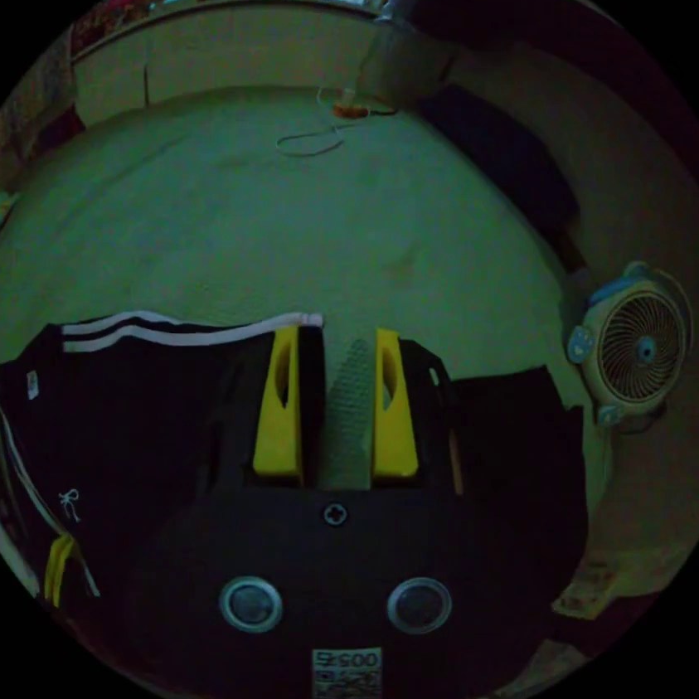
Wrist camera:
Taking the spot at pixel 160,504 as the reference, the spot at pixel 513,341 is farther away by 191 mm.
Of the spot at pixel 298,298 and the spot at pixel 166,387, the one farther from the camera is the spot at pixel 298,298.
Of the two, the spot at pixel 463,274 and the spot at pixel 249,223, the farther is the spot at pixel 463,274.
